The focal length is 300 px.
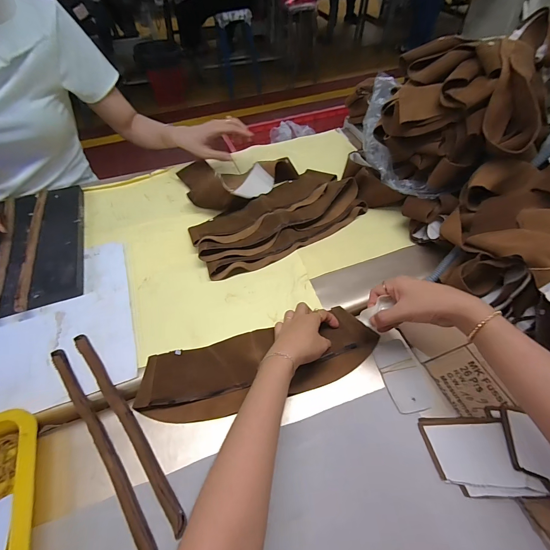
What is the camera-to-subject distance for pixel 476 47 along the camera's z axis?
1.521ft

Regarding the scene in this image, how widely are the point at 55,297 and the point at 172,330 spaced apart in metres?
0.210

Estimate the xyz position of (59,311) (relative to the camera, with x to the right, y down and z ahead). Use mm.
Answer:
(-366, 61, 505)

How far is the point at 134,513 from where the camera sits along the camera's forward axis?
1.138 ft

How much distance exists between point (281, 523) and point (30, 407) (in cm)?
35.7

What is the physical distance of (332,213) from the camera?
2.060ft

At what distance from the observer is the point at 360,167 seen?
2.030 feet

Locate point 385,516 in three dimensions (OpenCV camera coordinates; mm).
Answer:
(128, 278, 346)

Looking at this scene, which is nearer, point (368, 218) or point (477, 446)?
point (477, 446)

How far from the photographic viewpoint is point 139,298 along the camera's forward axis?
51.6cm

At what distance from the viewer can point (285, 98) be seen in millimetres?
2566

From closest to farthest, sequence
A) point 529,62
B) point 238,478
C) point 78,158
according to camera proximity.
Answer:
point 238,478, point 529,62, point 78,158

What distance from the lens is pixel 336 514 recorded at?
0.346 meters

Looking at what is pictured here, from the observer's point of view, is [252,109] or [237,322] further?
[252,109]

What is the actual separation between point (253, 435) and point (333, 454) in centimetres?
15.5

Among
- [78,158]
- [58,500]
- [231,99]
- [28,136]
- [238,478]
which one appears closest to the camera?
[238,478]

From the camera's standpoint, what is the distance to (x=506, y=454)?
0.358 metres

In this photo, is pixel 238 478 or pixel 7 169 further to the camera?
pixel 7 169

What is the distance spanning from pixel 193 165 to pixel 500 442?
721 mm

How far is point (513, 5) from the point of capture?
1.891ft

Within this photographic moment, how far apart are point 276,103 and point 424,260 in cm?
246.6

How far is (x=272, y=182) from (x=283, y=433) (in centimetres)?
51.0

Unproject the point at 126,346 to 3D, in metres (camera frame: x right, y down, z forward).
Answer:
(-0.230, 0.112, 0.463)
